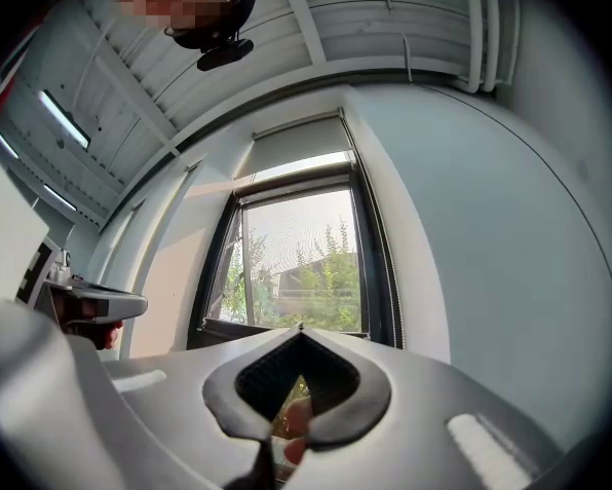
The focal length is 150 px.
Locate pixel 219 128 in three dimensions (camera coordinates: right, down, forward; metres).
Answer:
(-0.792, -1.086, 1.143)

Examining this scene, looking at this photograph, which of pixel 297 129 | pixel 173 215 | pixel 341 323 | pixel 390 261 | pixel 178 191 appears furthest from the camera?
pixel 178 191

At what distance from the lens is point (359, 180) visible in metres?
0.656

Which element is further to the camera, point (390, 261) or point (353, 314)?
point (353, 314)

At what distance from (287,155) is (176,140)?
56.33 inches

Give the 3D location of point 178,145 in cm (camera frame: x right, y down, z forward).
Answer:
(-142.2, -114.1, 128.0)

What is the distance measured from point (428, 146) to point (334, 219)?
0.545 m

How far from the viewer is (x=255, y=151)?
104.1cm

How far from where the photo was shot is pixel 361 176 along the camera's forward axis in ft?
2.101

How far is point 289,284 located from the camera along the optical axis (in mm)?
828

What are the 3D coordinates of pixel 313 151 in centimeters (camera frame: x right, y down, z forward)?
(4.5, -52.2, 80.1)

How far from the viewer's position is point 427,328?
195mm

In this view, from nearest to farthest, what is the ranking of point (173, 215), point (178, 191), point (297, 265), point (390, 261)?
point (390, 261) < point (173, 215) < point (297, 265) < point (178, 191)

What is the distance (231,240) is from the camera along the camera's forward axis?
82.7 centimetres

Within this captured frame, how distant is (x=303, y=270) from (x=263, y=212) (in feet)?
1.420

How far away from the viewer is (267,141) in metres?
1.074

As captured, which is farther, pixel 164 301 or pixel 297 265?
pixel 297 265

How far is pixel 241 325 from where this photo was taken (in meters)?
0.501

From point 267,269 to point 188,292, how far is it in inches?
17.02

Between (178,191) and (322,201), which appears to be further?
(178,191)

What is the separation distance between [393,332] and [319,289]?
47.5 centimetres

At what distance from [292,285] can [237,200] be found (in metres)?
0.596

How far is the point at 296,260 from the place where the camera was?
32.97 inches
